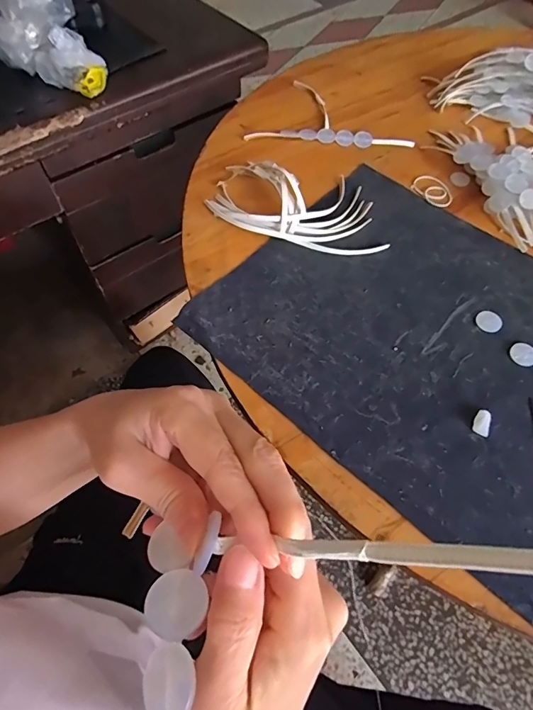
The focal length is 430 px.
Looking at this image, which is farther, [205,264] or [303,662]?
[205,264]

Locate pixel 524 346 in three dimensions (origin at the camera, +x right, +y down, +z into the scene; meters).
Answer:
(0.260, -0.008, 0.428)

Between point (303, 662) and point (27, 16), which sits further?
point (27, 16)

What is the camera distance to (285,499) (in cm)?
16.4

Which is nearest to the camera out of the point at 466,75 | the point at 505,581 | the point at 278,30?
the point at 505,581

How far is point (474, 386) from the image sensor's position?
406 mm

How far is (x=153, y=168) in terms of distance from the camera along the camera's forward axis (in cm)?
73.3

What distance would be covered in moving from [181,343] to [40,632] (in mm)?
1022

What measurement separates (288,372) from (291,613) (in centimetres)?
26.7

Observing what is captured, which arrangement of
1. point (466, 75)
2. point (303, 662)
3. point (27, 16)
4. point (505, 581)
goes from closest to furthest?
point (303, 662), point (505, 581), point (27, 16), point (466, 75)

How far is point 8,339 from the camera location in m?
1.224

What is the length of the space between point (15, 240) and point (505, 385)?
1.281m

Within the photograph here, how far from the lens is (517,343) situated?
430 millimetres

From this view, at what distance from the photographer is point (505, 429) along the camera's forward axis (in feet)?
1.265

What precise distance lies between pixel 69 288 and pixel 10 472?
1121mm

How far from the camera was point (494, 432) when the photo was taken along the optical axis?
38.3cm

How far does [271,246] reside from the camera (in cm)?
49.4

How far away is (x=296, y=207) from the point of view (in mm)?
488

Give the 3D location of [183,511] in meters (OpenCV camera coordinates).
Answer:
(-0.036, 0.068, 0.184)

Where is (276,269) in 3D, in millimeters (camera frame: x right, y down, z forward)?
(11, -96, 477)

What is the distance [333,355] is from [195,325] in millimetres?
145

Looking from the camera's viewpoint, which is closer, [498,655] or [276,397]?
[276,397]

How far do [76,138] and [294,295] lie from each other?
0.400m
